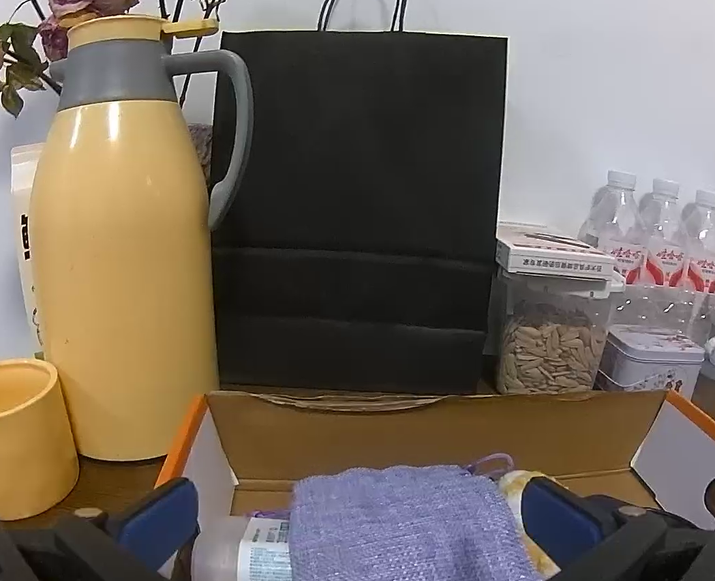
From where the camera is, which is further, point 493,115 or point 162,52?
point 493,115

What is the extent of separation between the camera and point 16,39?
1.216 ft

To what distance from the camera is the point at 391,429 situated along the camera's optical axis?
0.993ft

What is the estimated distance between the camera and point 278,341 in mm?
459

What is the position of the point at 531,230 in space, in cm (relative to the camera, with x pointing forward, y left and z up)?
(49.1, -17.5, 6.4)

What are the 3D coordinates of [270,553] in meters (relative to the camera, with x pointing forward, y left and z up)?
(0.179, 0.035, -0.103)

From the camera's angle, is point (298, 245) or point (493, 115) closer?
point (493, 115)

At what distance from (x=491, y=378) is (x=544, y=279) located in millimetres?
124

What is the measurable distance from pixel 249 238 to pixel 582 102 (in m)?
0.385

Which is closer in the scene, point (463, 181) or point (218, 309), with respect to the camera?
point (463, 181)

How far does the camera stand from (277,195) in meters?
0.436

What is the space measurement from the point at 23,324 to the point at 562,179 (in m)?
0.698

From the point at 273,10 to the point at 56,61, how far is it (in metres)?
0.259

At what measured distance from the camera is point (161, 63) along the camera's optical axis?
1.007 feet

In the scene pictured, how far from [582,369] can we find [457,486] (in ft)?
0.908

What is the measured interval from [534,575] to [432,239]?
1.002ft

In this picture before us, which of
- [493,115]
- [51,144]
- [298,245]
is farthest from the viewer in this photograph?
[298,245]

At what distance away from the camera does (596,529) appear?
0.093 meters

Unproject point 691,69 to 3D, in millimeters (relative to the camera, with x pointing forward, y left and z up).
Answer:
(479, -399, 283)

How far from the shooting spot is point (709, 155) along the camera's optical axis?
0.504 meters

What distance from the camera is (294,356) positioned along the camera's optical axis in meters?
0.461

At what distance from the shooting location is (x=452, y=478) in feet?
0.736

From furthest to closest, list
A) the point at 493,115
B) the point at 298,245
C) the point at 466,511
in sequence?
the point at 298,245 → the point at 493,115 → the point at 466,511
